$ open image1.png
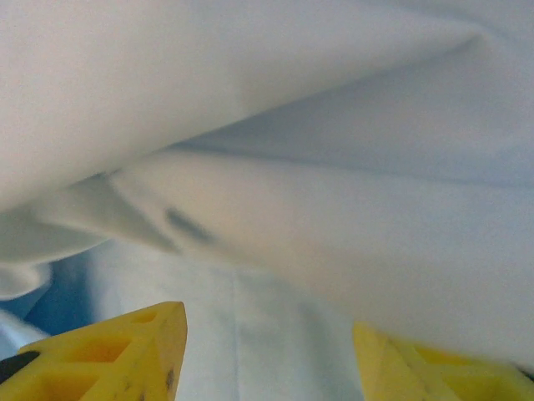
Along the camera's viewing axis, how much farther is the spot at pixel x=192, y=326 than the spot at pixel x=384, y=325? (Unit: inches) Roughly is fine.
~2 inches

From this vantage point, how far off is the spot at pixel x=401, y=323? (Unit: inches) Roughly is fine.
~3 inches

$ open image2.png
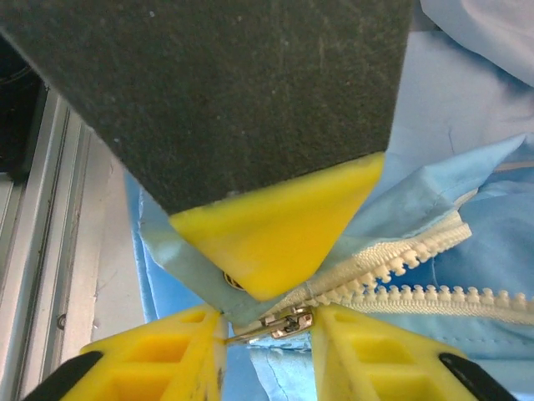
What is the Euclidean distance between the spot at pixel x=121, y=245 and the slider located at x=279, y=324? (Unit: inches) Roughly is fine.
~6 inches

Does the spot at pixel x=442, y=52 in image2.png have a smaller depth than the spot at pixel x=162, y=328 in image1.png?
No

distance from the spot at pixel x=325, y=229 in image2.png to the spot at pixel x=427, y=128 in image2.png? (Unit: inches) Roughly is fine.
~11 inches

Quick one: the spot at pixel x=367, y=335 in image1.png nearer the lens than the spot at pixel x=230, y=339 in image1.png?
Yes

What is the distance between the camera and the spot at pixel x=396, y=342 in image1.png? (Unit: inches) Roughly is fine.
~3 inches

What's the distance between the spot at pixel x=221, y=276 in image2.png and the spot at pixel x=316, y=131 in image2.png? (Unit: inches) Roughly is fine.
~2 inches

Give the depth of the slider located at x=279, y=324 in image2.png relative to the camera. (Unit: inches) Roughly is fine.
~4 inches

